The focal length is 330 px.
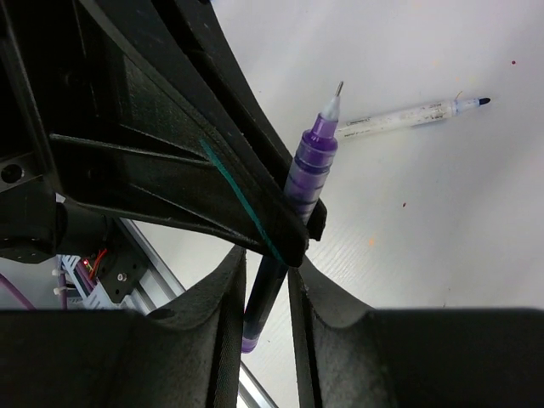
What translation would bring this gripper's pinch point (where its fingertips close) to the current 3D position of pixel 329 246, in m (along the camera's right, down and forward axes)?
(0.055, 0.016, 0.148)

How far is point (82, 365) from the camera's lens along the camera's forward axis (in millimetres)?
31

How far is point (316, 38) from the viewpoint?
0.347 m

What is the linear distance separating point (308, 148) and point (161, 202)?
0.051 metres

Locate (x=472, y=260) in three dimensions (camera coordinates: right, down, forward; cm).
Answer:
(14.9, 4.1, 24.3)

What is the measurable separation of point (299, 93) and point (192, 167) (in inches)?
10.84

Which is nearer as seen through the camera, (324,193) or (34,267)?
(324,193)

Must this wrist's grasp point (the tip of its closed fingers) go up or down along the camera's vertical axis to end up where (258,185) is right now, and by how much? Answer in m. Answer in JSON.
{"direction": "up", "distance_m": 0.026}

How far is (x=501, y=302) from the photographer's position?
23.0 centimetres

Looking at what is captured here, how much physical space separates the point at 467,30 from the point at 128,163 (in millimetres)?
303

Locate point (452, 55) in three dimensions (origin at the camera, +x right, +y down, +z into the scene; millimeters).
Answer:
(154, -126, 279)

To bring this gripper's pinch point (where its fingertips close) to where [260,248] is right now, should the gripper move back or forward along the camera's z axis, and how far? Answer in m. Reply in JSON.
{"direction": "back", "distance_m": 0.049}

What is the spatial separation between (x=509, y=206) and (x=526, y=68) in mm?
108

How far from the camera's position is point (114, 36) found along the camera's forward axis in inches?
2.90

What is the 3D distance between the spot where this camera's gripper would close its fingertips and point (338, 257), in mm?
157

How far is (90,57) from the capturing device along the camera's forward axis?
0.092 metres

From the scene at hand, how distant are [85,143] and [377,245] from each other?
23.7cm

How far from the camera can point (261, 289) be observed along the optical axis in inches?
4.74

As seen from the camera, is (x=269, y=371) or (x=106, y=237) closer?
(x=269, y=371)

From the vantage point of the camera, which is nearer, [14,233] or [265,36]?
[14,233]

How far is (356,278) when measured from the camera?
280mm

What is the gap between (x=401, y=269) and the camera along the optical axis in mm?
265

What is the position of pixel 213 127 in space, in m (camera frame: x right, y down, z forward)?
(-0.014, -0.019, 0.082)

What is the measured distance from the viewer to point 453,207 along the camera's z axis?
0.839ft

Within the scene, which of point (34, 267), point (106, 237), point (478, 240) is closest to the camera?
point (478, 240)

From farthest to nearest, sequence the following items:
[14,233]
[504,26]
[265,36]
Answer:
[265,36] → [14,233] → [504,26]

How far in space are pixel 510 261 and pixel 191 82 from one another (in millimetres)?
251
